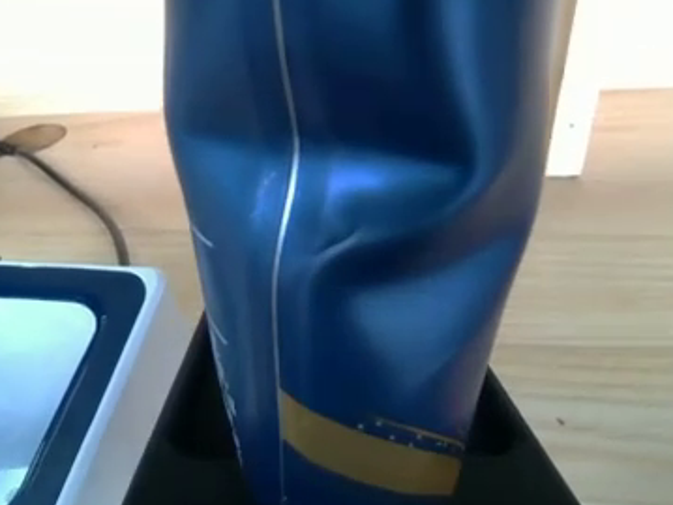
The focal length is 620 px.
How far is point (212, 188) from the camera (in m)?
0.054
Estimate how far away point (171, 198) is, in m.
0.348
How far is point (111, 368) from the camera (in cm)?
15.6
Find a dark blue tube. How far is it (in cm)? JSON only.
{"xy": [360, 64], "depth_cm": 4.5}
